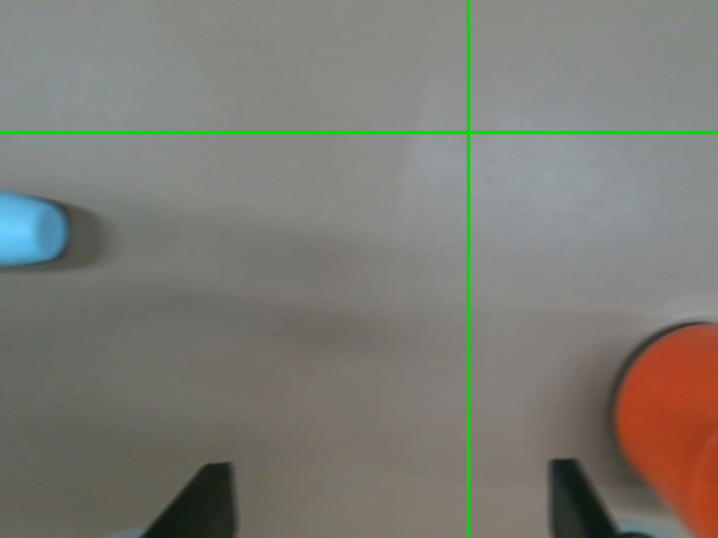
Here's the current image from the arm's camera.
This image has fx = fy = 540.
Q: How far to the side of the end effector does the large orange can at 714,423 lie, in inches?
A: Around 8.8 in right.
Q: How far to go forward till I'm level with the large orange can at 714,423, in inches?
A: About 8.5 in, forward only.
